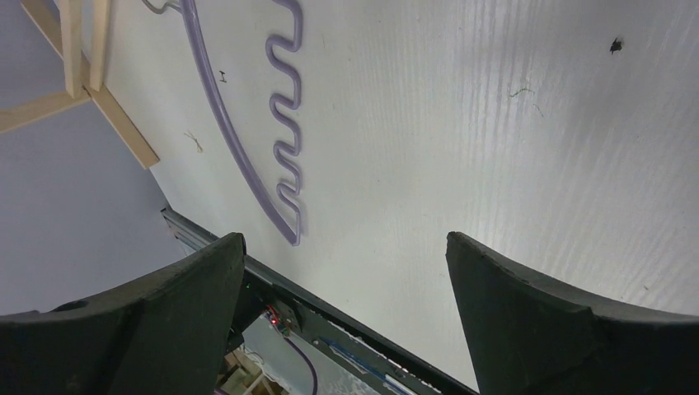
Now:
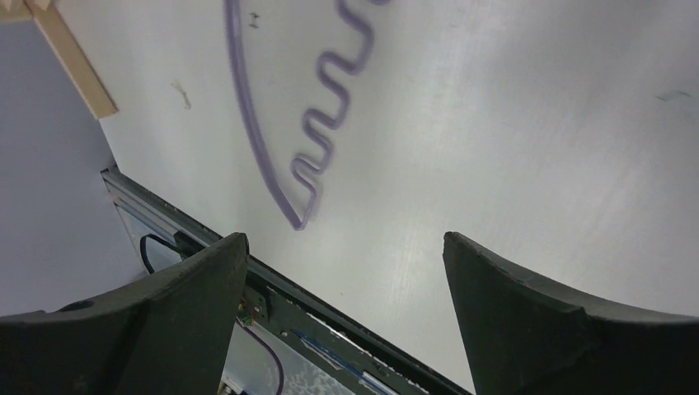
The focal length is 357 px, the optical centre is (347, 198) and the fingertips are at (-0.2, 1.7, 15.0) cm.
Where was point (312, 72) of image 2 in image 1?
[270, 110]
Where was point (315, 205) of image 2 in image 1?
[303, 222]
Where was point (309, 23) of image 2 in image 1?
[257, 73]
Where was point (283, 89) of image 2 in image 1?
[255, 127]
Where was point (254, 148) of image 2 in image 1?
[246, 176]
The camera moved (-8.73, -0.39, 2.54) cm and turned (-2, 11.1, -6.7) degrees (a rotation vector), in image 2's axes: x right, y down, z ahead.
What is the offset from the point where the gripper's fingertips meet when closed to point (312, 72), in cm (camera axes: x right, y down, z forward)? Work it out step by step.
In image 1: (270, 110)
Lens distortion: small
Without the rotation = (270, 110) rotated by (2, -11.1, 6.7) degrees = (205, 78)
Disparity in x = 205 - 312 = -107 px
Pixels from centre = 205 - 347 = -142 px
Depth = (focal length * move right - pixels from centre * move ahead) / disparity = (357 * (-8.73) - (-142) * 2.54) / (-107) = (-3116.61 - (-360.68)) / (-107) = -2755.93 / (-107) = 25.8 cm
Right of the camera = (x - centre x) * depth / focal length = (312 - 347) * 25.8 / 357 = -2.5 cm
Down from the camera = (y - centre y) * depth / focal length = (72 - 198) * 25.8 / 357 = -9.1 cm
Offset = (right, down, depth) - fingertips = (-2.5, -9.1, 25.8) - (-0.2, 1.7, 15.0) = (-2.3, -10.8, 10.8) cm
Between the fingers? no
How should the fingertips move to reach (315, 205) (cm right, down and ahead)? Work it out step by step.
In image 1: (303, 222)
Lens distortion: small
Without the rotation = (303, 222) rotated by (2, -11.1, 6.7) degrees = (228, 201)
Disparity in x = 228 - 315 = -87 px
Pixels from centre = 228 - 347 = -119 px
Depth = (focal length * move right - pixels from centre * move ahead) / disparity = (357 * (-8.73) - (-119) * 2.54) / (-87) = (-3116.61 - (-302.26)) / (-87) = -2814.35 / (-87) = 32.3 cm
Right of the camera = (x - centre x) * depth / focal length = (315 - 347) * 32.3 / 357 = -2.9 cm
Down from the camera = (y - centre y) * depth / focal length = (205 - 198) * 32.3 / 357 = 0.6 cm
Offset = (right, down, depth) - fingertips = (-2.9, 0.6, 32.3) - (-0.2, 1.7, 15.0) = (-2.7, -1.1, 17.3) cm
Between the fingers? no
